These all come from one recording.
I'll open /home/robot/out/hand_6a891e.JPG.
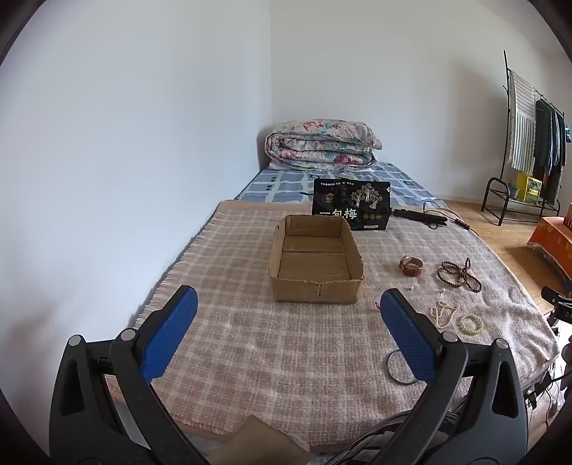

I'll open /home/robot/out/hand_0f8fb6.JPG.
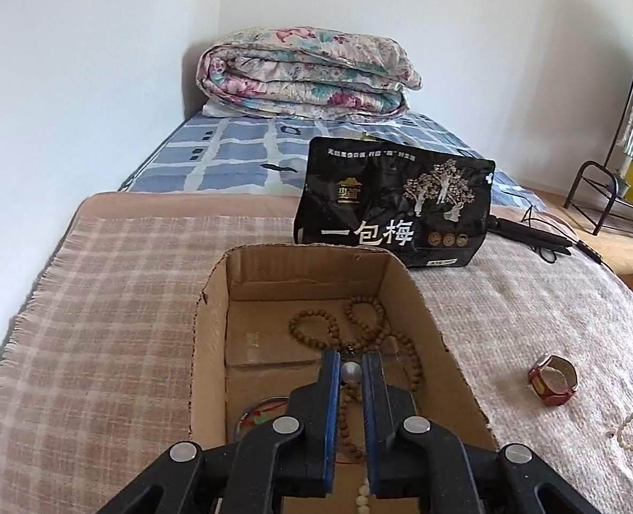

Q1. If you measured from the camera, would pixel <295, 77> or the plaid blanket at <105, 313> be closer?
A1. the plaid blanket at <105, 313>

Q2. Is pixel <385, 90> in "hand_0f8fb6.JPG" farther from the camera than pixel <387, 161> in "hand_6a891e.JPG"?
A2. no

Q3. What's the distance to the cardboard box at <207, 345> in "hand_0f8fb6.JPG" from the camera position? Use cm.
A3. 22.9cm

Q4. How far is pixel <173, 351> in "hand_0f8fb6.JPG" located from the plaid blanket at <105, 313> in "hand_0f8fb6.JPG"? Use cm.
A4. 9.6cm

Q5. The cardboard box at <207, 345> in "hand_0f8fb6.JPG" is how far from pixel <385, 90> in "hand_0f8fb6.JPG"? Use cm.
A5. 105.4cm

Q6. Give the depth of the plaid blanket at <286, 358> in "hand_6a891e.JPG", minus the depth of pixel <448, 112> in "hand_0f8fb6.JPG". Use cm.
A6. -122.5cm

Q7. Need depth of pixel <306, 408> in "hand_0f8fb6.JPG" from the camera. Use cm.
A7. 8.7cm

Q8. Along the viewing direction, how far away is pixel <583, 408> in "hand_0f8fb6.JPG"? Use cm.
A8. 23.4cm

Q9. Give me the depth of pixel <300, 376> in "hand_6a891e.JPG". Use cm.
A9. 26.4cm

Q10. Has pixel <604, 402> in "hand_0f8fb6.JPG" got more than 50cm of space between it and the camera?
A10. no

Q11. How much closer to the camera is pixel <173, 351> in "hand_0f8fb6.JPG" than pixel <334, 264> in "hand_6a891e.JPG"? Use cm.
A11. 22.7cm

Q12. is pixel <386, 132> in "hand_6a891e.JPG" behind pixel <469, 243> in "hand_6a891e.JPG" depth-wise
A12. yes

